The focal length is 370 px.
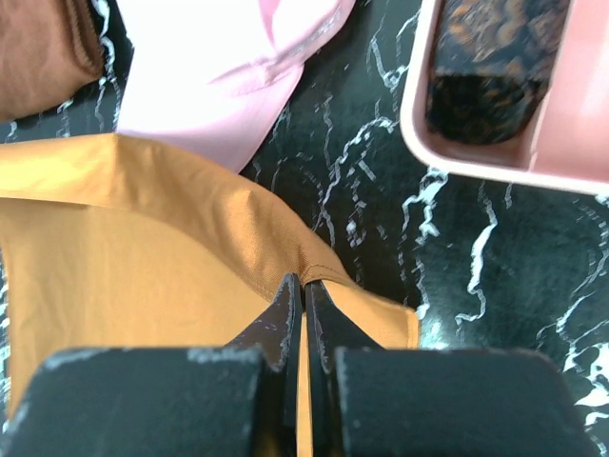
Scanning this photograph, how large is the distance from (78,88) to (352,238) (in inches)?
12.39

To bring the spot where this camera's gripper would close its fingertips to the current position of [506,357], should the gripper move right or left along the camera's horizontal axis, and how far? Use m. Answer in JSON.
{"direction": "right", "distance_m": 0.019}

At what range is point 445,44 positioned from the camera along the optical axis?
180mm

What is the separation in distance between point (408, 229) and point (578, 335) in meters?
0.128

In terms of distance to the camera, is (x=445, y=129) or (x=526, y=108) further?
(x=445, y=129)

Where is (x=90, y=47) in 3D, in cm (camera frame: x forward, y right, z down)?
(34.9, -20.6, -17.6)

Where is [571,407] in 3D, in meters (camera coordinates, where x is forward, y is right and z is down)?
(0.030, 0.022, 0.014)

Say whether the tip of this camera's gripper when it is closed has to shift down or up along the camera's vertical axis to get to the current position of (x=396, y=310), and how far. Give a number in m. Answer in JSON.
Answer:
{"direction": "down", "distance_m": 0.037}

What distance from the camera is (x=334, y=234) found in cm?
29.7

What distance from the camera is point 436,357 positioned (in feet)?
0.109

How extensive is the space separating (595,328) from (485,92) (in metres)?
0.170

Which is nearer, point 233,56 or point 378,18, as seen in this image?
point 233,56

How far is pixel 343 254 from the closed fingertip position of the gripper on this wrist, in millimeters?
149

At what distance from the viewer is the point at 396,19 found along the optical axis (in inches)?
10.41

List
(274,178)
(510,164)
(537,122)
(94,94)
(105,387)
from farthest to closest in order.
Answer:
(94,94)
(274,178)
(510,164)
(537,122)
(105,387)

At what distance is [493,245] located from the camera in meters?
0.255

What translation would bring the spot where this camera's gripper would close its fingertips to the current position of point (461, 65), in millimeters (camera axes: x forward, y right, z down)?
(28, 75, -100)

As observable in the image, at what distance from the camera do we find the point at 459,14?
177mm

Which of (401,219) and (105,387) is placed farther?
(401,219)

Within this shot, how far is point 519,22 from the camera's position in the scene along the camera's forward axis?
0.168 meters

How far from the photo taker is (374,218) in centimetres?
28.4

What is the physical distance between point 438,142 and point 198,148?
19.0 centimetres

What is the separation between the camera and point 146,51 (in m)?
0.266

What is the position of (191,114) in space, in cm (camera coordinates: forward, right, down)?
(29.9, -9.4, -9.5)

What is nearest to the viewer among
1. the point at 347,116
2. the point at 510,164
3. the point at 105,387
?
the point at 105,387

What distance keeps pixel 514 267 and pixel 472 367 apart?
0.831 feet

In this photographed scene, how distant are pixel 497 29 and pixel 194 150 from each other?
0.234 meters
